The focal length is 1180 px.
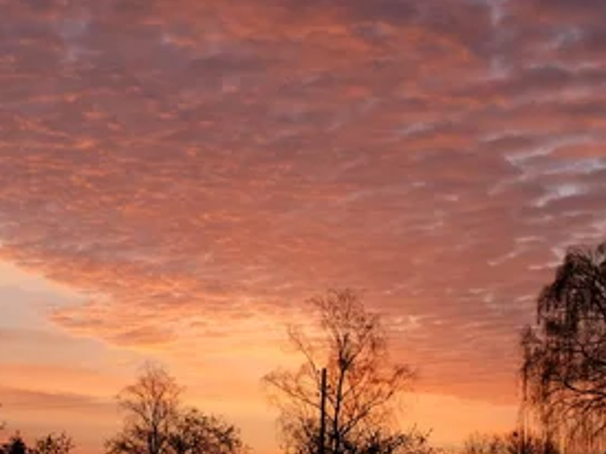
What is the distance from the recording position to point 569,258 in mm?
48733

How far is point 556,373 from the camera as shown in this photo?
155 feet

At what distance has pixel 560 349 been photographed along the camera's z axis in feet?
156

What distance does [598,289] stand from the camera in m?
47.7

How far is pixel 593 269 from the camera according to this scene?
158 ft

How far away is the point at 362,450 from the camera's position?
60.6 meters

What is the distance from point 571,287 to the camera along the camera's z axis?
158 ft

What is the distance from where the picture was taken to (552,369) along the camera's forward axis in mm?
47207
